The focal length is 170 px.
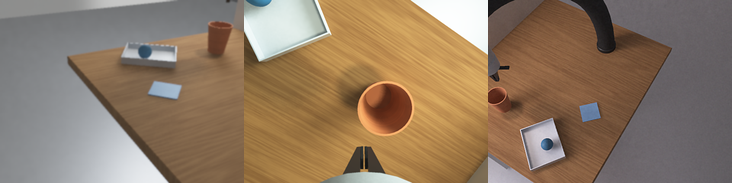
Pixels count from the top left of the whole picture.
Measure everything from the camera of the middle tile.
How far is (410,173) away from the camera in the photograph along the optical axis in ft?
1.138

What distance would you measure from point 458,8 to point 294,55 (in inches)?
51.31

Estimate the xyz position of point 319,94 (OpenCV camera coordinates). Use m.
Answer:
(-0.088, 0.006, 0.311)

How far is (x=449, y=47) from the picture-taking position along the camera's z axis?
0.305 meters

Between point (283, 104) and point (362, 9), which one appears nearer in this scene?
point (362, 9)

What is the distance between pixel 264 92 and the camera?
0.306m

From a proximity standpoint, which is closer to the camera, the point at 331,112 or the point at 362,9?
the point at 362,9

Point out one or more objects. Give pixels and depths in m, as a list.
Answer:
- cup (385, 108): 0.308 m

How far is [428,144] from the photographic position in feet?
1.106

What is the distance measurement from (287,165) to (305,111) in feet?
0.392

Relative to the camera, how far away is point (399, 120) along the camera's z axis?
25.0 cm

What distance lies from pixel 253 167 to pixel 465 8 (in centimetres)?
147.8

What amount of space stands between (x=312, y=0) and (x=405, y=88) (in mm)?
215

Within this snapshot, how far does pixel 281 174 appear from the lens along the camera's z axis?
13.24 inches

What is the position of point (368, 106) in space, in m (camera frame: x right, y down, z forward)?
(0.004, 0.027, 0.300)

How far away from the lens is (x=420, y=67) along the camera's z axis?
309 millimetres

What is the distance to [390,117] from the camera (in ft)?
0.894
